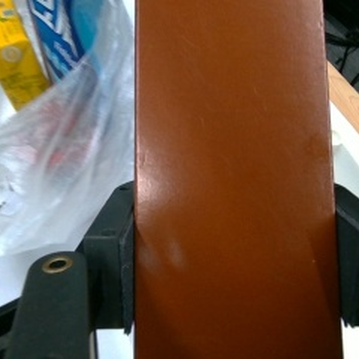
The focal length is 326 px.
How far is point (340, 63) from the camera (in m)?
1.469
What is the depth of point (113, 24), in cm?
24.2
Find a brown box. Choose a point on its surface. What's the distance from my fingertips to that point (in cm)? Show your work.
Where the fingertips would meet: pixel (224, 204), depth ≈ 11.2 cm
Brown box: pixel (233, 180), depth ≈ 8.0 cm
Ahead = object depth − fingertip depth = 8.0 − 11.2 = -3.2 cm
Right of the fingertips ≈ 0.0 cm
Down from the fingertips ≈ -0.8 cm
Distance = √(ahead² + right² + down²) = √((-3.2)² + 0.0² + (-0.8)²) = 3.3 cm
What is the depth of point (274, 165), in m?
0.080
